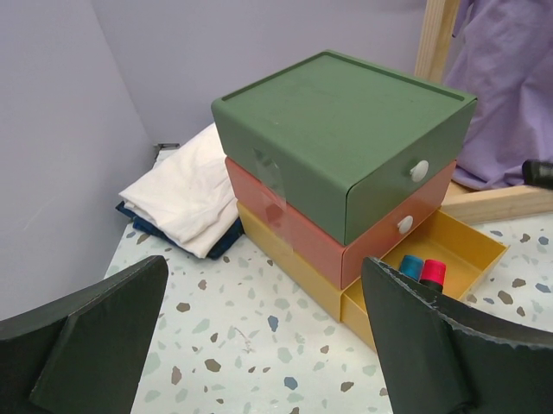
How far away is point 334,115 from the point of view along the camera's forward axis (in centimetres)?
32.4

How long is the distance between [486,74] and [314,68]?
260mm

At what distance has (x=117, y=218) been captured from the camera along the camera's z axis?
0.59 metres

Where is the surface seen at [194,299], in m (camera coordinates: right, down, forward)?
(-0.116, 0.120, 0.448)

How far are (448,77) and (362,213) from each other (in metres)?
0.38

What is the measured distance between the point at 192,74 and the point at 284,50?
18.4 cm

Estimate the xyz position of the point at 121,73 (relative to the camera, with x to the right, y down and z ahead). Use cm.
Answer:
(-30.8, -26.1, 64.0)

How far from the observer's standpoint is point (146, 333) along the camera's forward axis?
12.5cm

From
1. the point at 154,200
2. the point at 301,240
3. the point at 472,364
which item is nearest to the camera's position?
the point at 472,364

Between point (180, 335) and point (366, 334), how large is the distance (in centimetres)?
22.5

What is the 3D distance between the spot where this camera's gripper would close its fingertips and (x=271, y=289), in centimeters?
31.0

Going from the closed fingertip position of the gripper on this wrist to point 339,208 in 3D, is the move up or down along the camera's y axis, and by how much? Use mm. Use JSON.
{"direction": "up", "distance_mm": 26}

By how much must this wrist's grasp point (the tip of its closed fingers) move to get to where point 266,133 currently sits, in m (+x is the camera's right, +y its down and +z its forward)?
(-0.006, -0.096, 0.165)

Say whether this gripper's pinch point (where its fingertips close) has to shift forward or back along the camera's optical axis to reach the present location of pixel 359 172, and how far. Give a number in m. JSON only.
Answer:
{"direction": "forward", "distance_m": 0.113}

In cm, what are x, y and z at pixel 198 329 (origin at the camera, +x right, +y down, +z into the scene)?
(-10.4, 14.9, 41.8)

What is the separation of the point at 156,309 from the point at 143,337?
15mm

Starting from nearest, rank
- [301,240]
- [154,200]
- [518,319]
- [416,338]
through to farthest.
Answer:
[416,338] < [301,240] < [518,319] < [154,200]

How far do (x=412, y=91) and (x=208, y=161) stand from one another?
352 mm

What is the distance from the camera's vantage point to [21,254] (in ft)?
1.29

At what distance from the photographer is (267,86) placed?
38.0 centimetres

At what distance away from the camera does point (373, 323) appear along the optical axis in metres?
0.13

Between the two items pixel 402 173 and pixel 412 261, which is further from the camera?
pixel 412 261

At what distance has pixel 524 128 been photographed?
18.27 inches

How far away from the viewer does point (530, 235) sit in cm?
46.4

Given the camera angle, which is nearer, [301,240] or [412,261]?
[301,240]

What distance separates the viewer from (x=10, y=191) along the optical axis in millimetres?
386

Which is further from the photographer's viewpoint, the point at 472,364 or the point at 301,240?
the point at 301,240
